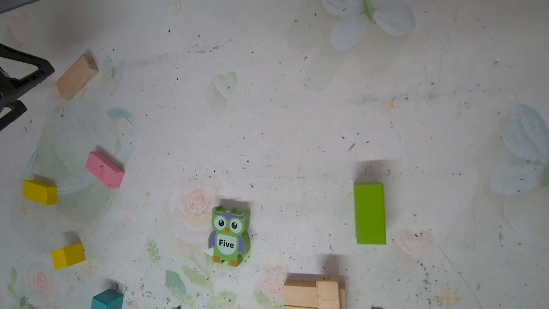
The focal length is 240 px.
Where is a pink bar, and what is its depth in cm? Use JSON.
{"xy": [101, 166], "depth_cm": 37.2}
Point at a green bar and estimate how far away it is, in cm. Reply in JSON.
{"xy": [369, 193], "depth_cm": 25.1}
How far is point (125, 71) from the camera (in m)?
0.36
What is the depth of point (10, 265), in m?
0.48
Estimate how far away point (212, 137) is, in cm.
33.1
